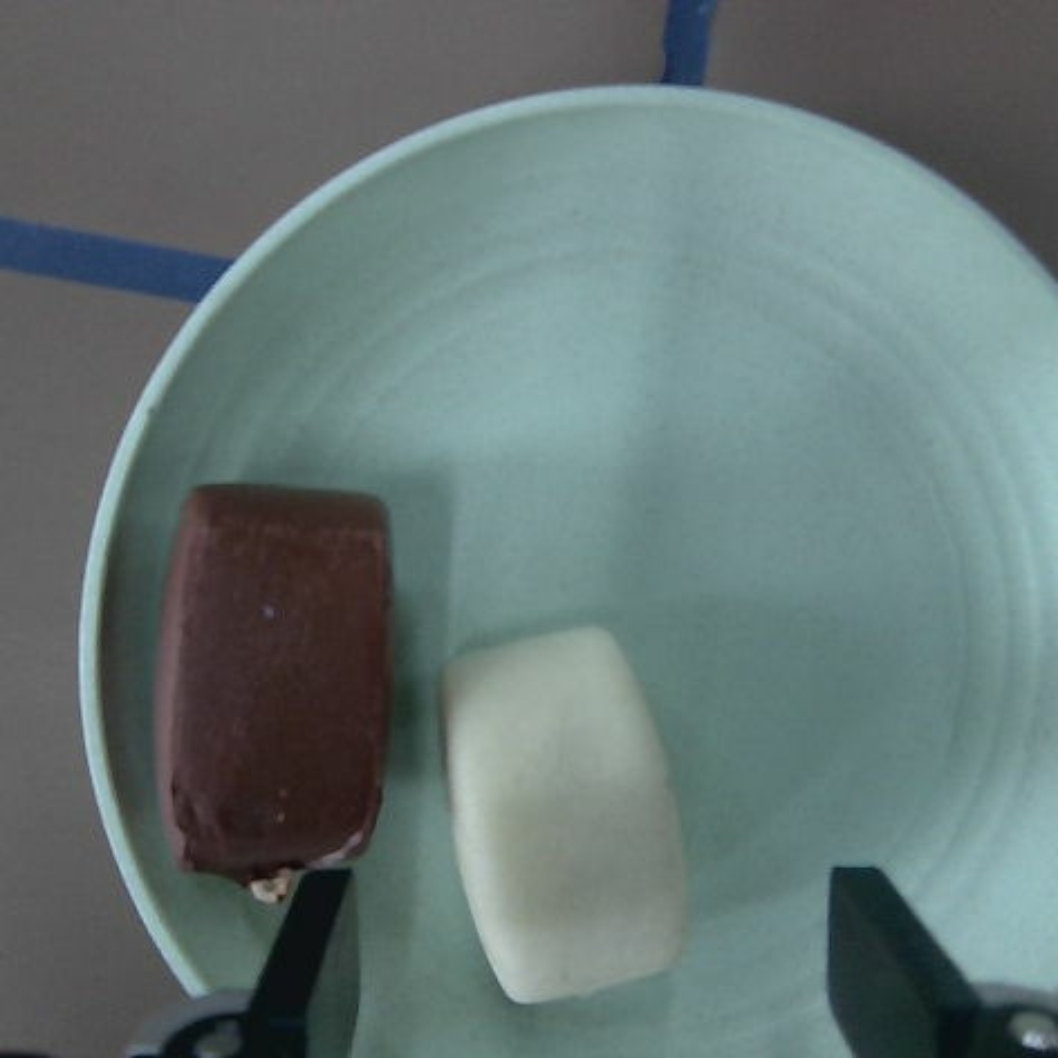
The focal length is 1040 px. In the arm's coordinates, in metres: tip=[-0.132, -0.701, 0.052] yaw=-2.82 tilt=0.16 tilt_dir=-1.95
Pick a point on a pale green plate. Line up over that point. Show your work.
Pale green plate: at (684, 370)
Going straight down, the gripper lands at: (576, 891)
Offset right in the picture: about 0.027 m
Offset up in the picture: about 0.092 m
Picture right, in the arm's axes = (cos(yaw), sin(yaw)) = (cos(-2.82), sin(-2.82)) = (-0.949, -0.316)
Picture up, in the arm's axes = (-sin(yaw), cos(yaw)) = (0.316, -0.949)
Move = offset right * picture right + offset up * picture up = 0.027 * (-0.949, -0.316) + 0.092 * (0.316, -0.949) = (0.003, -0.096) m
Goal = tip + move = (-0.132, -0.701) + (0.003, -0.096) = (-0.129, -0.797) m
Distance to move = sqrt(0.003^2 + (-0.096)^2) = 0.096 m
Lined up to begin with (within 0.02 m)? 0.096 >= 0.02, so no
